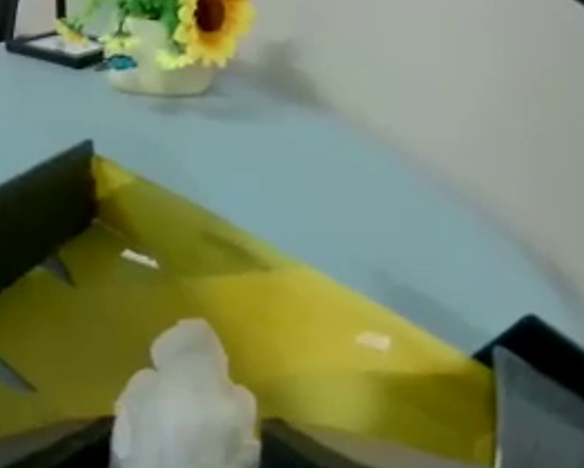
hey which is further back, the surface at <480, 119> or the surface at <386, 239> surface at <480, 119>
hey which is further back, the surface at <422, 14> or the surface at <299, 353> surface at <422, 14>
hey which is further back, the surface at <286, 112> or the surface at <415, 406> surface at <286, 112>
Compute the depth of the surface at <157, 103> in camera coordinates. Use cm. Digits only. 32.2
